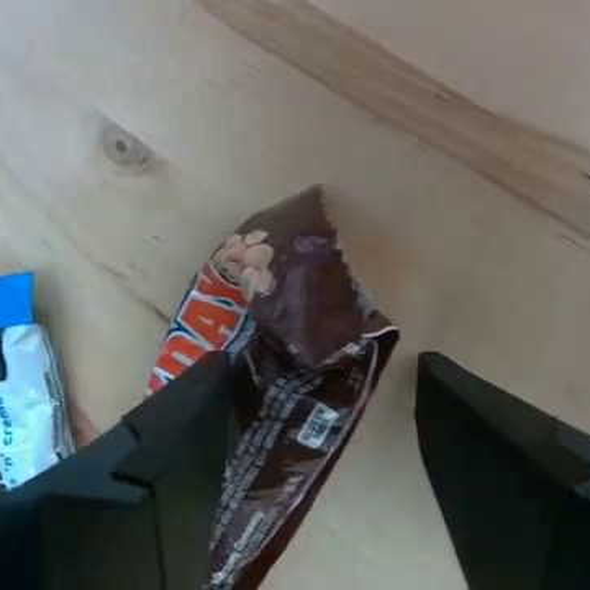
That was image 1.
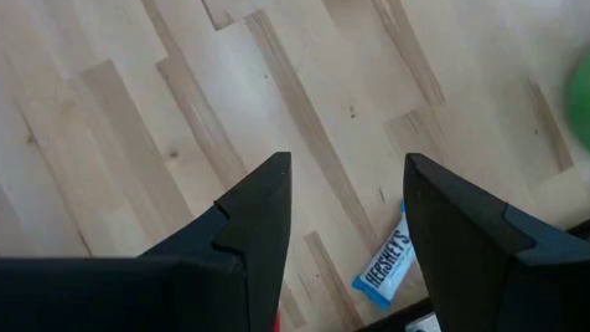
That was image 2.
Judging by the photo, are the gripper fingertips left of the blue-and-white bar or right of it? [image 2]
left
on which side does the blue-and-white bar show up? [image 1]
left
